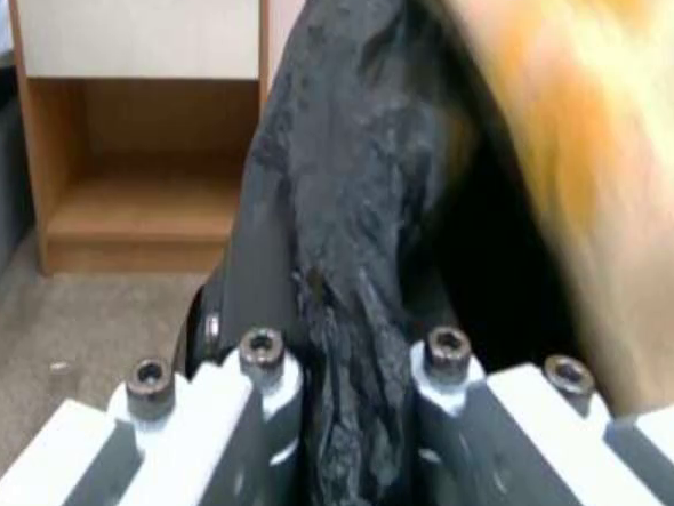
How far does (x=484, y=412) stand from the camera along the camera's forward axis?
86mm

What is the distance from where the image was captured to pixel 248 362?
0.091m

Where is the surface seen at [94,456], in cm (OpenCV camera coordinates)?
(-3.3, 2.1, 7.4)

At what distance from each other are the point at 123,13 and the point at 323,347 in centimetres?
82.0

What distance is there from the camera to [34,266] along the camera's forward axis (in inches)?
37.46

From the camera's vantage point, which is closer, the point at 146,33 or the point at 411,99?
the point at 411,99

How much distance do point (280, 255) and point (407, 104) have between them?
0.035m

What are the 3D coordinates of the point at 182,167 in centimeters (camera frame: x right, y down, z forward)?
(-32.6, -13.5, 113.8)

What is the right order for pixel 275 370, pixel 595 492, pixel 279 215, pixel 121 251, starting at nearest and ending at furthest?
pixel 595 492 → pixel 275 370 → pixel 279 215 → pixel 121 251

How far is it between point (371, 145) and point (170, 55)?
797 mm

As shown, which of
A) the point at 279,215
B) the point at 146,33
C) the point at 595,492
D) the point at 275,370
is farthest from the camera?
the point at 146,33

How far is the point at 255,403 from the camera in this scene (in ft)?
0.281

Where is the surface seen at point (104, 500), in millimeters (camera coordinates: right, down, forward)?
(-33, 26, 76)

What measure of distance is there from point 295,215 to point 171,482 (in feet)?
0.169

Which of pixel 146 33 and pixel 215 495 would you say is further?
pixel 146 33

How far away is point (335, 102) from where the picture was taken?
119 millimetres

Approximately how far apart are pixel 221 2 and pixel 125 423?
0.807m

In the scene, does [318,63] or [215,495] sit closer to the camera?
[215,495]

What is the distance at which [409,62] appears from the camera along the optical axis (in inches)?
4.78

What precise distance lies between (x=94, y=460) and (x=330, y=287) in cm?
4.5

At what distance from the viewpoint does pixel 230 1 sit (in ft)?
2.690

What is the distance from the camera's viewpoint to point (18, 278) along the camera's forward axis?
3.008ft

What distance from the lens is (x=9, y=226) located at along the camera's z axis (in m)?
0.919
